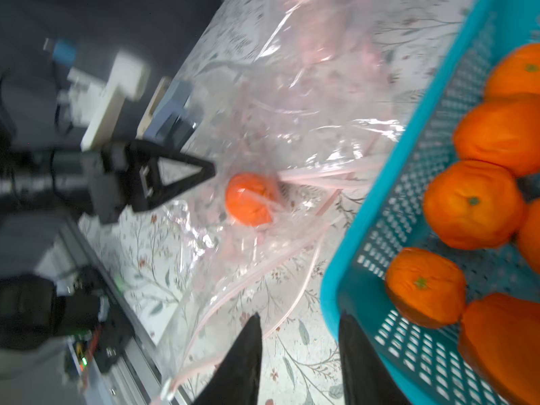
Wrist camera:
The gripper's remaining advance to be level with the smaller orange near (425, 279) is 81 mm.
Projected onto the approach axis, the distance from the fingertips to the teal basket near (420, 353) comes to 43 mm.
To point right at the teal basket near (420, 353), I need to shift 87 mm to the right and 86 mm down.
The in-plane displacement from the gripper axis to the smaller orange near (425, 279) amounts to 101 mm to the right and 53 mm down.
